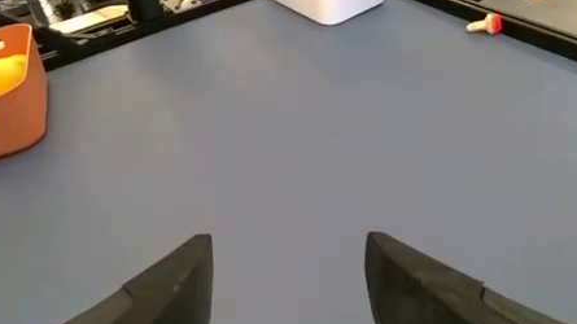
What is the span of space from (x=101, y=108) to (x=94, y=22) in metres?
0.240

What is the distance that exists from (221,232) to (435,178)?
0.196 m

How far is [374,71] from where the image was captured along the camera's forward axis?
0.522m

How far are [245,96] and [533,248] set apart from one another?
334mm

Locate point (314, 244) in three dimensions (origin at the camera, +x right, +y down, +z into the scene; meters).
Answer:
(0.021, 0.068, 0.346)

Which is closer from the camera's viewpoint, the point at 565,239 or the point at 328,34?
the point at 565,239

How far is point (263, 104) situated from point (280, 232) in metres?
0.189

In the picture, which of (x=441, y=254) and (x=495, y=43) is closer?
(x=441, y=254)

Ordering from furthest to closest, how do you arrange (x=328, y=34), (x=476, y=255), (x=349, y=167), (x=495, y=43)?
(x=328, y=34) → (x=495, y=43) → (x=349, y=167) → (x=476, y=255)

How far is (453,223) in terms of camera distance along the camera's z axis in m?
0.350

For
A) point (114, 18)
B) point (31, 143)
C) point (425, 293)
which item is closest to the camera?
point (425, 293)

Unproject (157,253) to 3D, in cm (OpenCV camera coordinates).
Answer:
(-11.3, 7.9, 35.3)

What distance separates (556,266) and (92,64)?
621mm

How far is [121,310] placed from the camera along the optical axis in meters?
0.062

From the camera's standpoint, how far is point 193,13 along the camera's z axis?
0.694m

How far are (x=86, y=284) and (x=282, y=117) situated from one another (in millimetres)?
262

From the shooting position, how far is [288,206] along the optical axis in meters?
0.378

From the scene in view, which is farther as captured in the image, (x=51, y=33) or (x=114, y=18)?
(x=114, y=18)

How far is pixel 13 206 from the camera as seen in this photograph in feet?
1.349

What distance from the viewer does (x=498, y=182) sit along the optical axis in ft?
1.239

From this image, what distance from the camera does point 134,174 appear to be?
43.0 centimetres

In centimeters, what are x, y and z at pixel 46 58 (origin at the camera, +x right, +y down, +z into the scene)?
(-36.7, -15.6, 61.4)

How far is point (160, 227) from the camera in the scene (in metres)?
0.374
